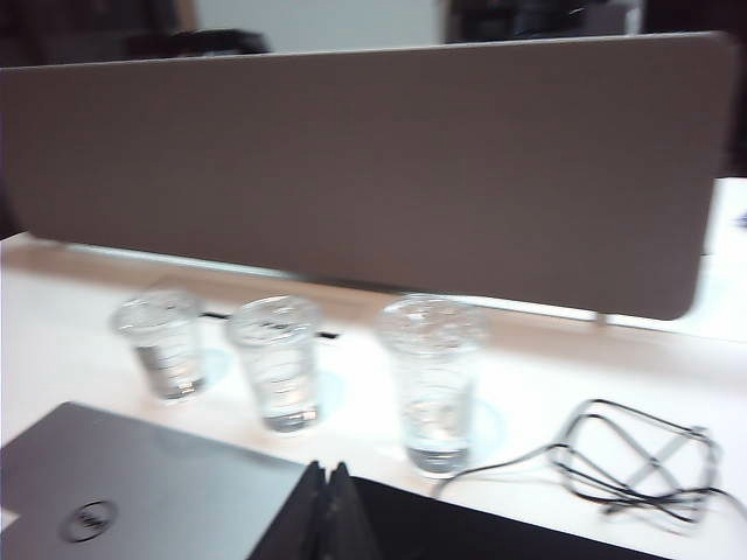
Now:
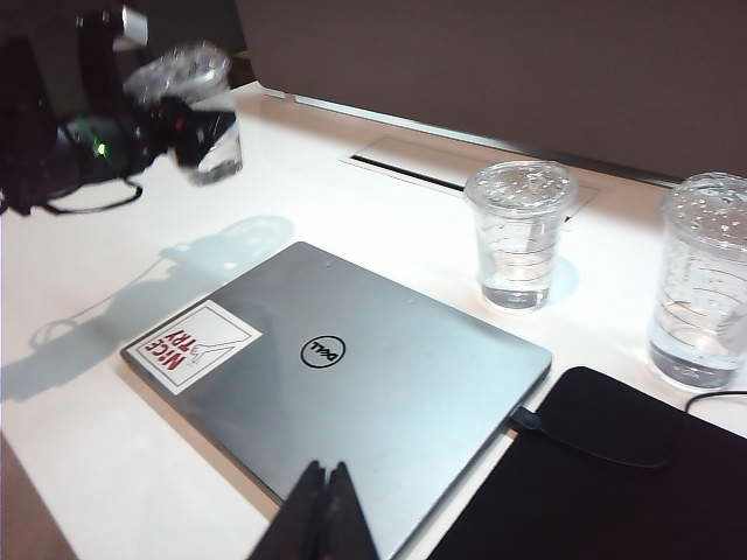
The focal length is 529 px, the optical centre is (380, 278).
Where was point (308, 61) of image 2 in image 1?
[80, 210]
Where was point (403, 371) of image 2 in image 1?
[176, 523]
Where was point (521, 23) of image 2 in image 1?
[274, 175]
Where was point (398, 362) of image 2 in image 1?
[171, 514]
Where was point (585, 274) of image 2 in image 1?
[353, 386]
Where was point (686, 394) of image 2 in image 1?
[436, 482]
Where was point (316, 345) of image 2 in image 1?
[82, 516]
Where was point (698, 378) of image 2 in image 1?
[442, 464]
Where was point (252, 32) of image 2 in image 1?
[16, 185]
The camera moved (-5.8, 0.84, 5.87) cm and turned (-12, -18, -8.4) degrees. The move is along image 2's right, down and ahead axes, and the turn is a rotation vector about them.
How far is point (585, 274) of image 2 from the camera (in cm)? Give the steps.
Match in image 1: (353, 386)
Lens distortion: small
Corrected for the turn = (353, 386) rotated by (12, 18, 8.4) degrees = (514, 282)
Disparity in x = 514 − 585 = -71 px
Pixels from centre = 514 − 380 = 134 px
Depth = (focal length × move right − pixels from centre × move ahead) / disparity = (529 × (-5.8) − 134 × 5.87) / (-71) = (-3068.2 − 786.58) / (-71) = -3854.78 / (-71) = 54.3 cm
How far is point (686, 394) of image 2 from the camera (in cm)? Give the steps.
Match in image 1: (436, 482)
Lens distortion: small
Corrected for the turn = (436, 482) rotated by (12, 18, 8.4) degrees = (583, 391)
Disparity in x = 583 − 686 = -103 px
Pixels from centre = 583 − 380 = 203 px
Depth = (focal length × move right − pixels from centre × move ahead) / disparity = (529 × (-5.8) − 203 × 5.87) / (-103) = (-3068.2 − 1191.61) / (-103) = -4259.81 / (-103) = 41.4 cm
